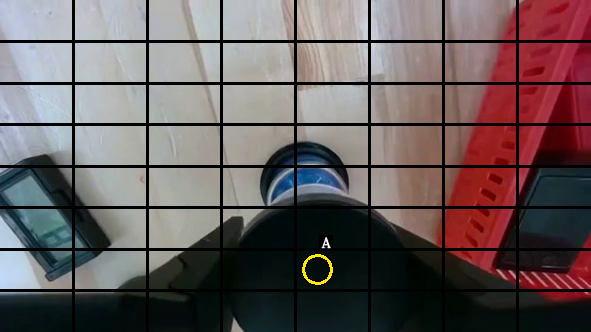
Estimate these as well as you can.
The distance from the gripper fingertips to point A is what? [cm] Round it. ~4 cm
